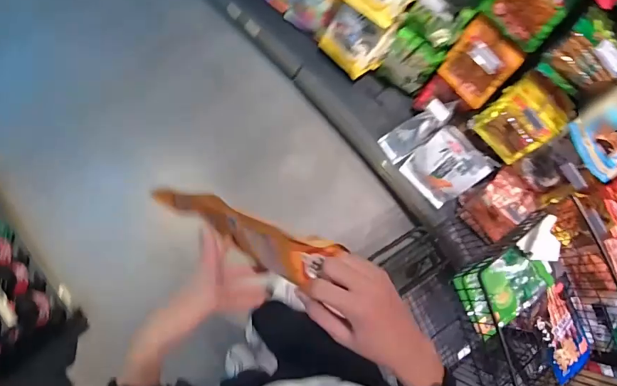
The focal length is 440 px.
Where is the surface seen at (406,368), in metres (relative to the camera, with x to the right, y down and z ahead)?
(0.109, 0.177, 0.421)

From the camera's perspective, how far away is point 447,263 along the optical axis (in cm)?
156.0

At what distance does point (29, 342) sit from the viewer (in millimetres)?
1134

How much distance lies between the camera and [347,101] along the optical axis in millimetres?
1630

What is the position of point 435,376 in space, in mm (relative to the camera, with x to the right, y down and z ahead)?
(144, 189, 426)

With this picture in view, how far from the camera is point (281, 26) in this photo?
1656mm

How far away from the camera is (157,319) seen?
0.390 metres

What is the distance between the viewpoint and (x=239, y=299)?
0.519 meters

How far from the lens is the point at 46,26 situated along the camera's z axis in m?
1.466

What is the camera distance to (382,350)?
42.0 cm

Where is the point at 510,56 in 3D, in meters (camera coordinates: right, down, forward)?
(0.555, -0.350, 1.039)

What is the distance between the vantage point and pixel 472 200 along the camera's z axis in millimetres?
1463
